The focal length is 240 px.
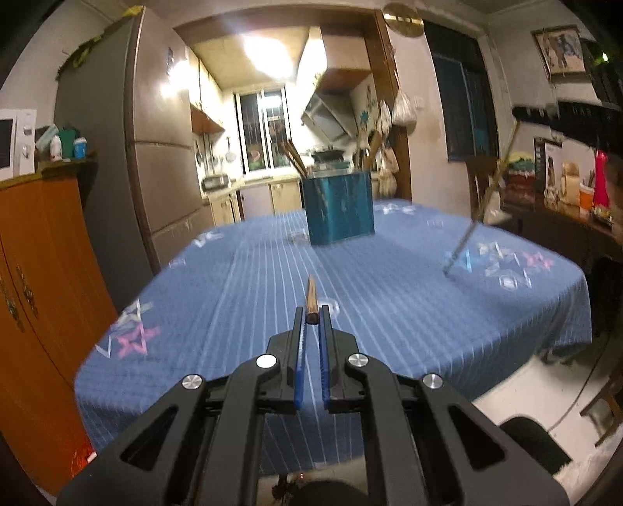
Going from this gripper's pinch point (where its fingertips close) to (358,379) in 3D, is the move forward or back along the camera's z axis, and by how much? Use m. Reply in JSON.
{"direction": "back", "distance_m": 0.057}

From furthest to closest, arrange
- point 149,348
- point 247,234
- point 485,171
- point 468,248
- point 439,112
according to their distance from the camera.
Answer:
1. point 485,171
2. point 439,112
3. point 247,234
4. point 468,248
5. point 149,348

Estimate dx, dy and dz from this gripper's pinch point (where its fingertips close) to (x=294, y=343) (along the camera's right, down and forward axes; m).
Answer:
(-0.007, 0.000, -0.037)

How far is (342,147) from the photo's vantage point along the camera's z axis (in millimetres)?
2587

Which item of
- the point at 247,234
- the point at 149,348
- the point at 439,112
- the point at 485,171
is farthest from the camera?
the point at 485,171

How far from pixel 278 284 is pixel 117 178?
2.624 ft

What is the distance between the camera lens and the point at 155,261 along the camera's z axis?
2.465 feet

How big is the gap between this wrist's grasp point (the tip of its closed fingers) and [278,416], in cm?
8.7

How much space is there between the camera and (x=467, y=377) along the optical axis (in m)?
0.169

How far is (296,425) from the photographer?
0.487 ft

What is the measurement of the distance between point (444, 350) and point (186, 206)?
1.146 m

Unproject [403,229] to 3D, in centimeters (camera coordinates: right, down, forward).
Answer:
(20.8, -6.6, 52.0)

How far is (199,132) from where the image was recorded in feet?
8.817

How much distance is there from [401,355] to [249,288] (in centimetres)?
23.8

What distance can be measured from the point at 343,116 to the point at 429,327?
2.377 meters

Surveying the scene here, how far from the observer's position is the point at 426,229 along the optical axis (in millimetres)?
502

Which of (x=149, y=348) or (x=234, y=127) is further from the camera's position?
(x=234, y=127)

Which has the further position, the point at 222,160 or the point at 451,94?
the point at 222,160

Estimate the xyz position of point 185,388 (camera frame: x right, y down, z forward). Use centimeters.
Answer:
(-4.1, 4.2, 6.0)

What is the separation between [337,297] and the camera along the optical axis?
0.291m

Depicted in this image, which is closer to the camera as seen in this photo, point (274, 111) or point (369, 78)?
point (369, 78)

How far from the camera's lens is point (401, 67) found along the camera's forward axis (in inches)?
46.21

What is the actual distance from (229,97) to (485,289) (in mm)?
3877

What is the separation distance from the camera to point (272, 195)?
3.027 metres

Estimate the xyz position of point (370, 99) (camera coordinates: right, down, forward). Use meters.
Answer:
(0.485, -1.338, 1.651)

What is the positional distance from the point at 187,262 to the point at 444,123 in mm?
1836

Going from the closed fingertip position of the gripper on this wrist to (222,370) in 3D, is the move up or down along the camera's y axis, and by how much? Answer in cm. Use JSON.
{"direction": "down", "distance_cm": 6.8}
